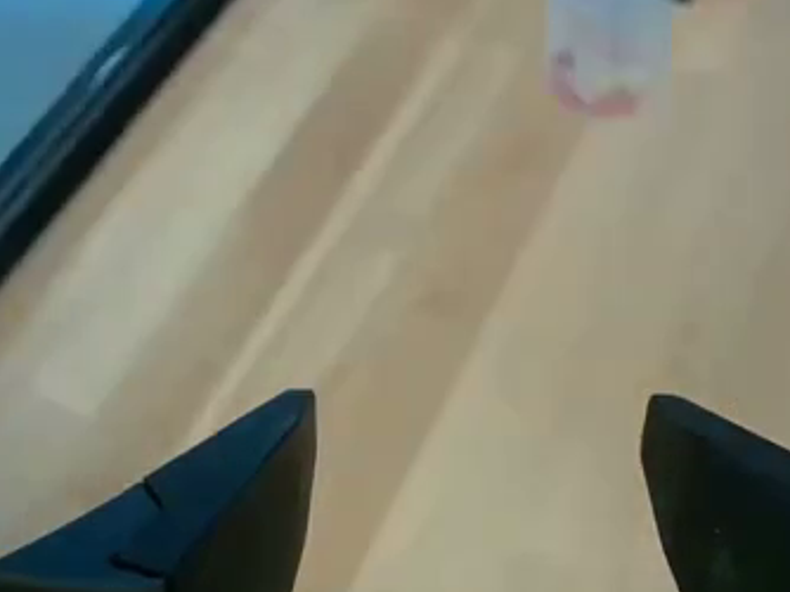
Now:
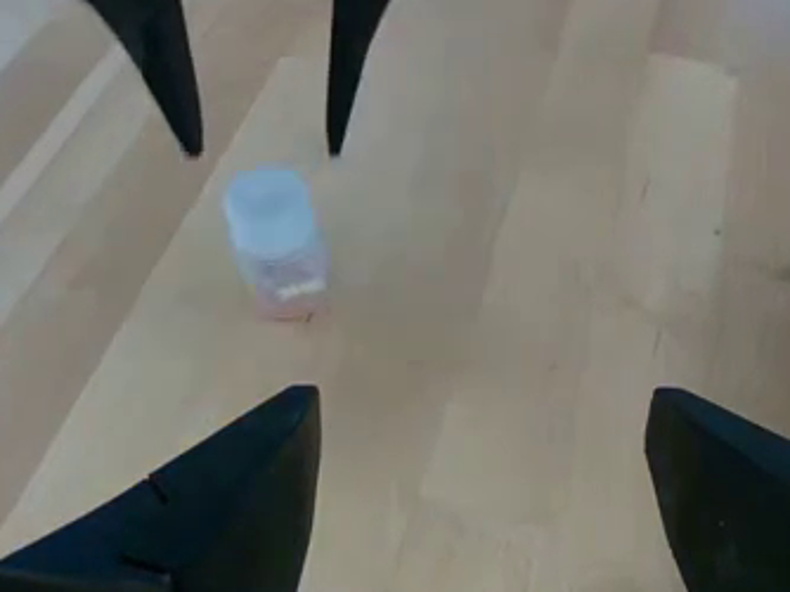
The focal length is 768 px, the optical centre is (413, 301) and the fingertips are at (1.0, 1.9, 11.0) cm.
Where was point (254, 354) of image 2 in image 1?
[617, 400]
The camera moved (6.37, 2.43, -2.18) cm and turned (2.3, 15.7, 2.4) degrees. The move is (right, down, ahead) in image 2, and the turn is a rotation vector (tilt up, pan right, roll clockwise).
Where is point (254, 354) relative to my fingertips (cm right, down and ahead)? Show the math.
Same point in image 1: (617, 400)
Lens distortion: small
With the camera's turn undone = (617, 400) rotated by (-2.3, -15.7, -2.4) degrees = (407, 424)
Disparity in x = 407 − 254 = 153 px
Pixels from centre = 407 − 413 = -6 px
Depth = (focal length × move right − pixels from centre × move ahead) ÷ disparity = (768 × 6.37 − (-6) × (-2.18)) ÷ 153 = (4892.16 − 13.08) ÷ 153 = 4879.08 ÷ 153 = 31.9 cm
Right of the camera = (x − centre x) × depth ÷ focal length = (254 − 413) × 31.9 ÷ 768 = -6.6 cm
Down from the camera = (y − centre y) × depth ÷ focal length = (354 − 301) × 31.9 ÷ 768 = 2.2 cm
From the fingertips = (right, down, depth) − fingertips = (-6.6, 2.2, 31.9) − (1.0, 1.9, 11.0) = (-7.6, 0.3, 20.9) cm
Is that point where the fingertips would close? no
